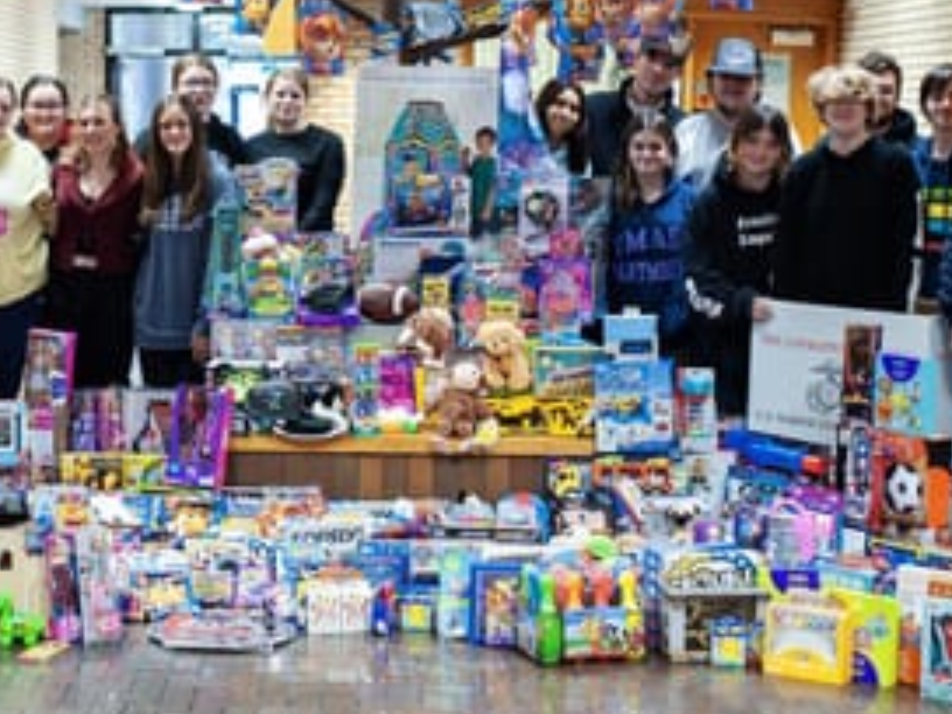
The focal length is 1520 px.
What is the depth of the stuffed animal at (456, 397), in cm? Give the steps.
Edges: (461, 358), (461, 446)
Physical size ≈ 26.2 cm
Size in the image = 446 − 358 = 88 px
Distance = focal length × physical size / size in the image = 1520 × 26.2 / 88 = 452.5 cm
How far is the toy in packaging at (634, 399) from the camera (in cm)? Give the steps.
Edges: (631, 356), (631, 455)
Physical size ≈ 29.0 cm
Size in the image = 455 − 356 = 99 px
Distance = focal length × physical size / size in the image = 1520 × 29.0 / 99 = 445.3 cm
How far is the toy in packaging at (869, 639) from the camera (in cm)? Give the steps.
Edges: (862, 591), (886, 689)
Physical size ≈ 25.4 cm
Size in the image = √((886 − 862)² + (689 − 591)²) = 101 px
Distance = focal length × physical size / size in the image = 1520 × 25.4 / 101 = 382.3 cm
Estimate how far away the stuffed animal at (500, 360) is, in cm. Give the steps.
Edges: (496, 319), (512, 394)
Physical size ≈ 23.2 cm
Size in the image = √((512 − 496)² + (394 − 319)²) = 77 px
Distance = focal length × physical size / size in the image = 1520 × 23.2 / 77 = 458.0 cm
